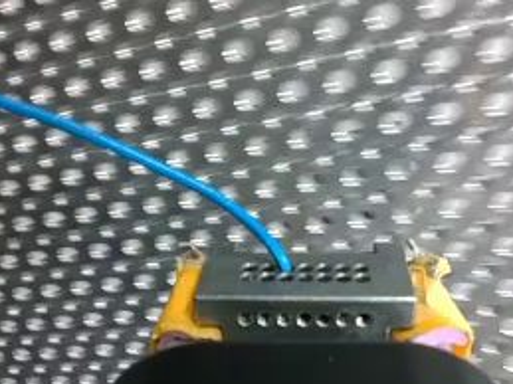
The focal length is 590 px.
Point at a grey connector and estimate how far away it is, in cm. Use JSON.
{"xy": [311, 303], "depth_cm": 11.0}
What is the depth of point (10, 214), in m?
0.316
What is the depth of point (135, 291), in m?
0.315
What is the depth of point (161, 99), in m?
0.265
